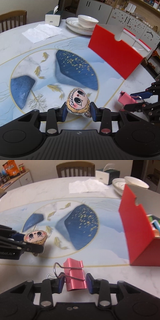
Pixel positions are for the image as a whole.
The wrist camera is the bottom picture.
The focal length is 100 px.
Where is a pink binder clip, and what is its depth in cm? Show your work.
Pixel: (75, 275)
Edges: (63, 262), (67, 291)
Span in the image = √((67 − 63)² + (291 − 262)²) = 29 px
True span ≈ 4.3 cm
Depth = focal length × true span ÷ span in the image = 100 × 4.3 ÷ 29 = 14.8 cm
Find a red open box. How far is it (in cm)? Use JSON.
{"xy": [136, 232], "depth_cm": 18.8}
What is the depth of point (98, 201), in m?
0.349
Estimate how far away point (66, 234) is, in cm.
27.0
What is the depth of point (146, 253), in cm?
15.7
